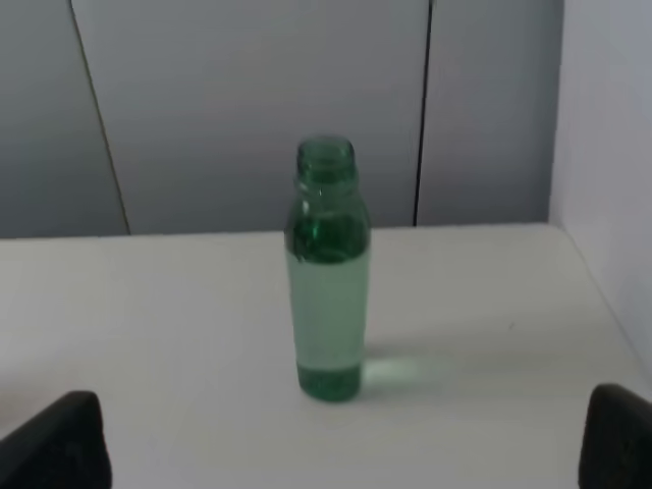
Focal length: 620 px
Prompt: Quick one: depth of the bottle in inches? Reply in plain English.
Response: By my estimate, the bottle is 18.1 inches from the camera.

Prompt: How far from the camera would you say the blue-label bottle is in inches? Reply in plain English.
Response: I'd need a view that shows the blue-label bottle, and this one doesn't.

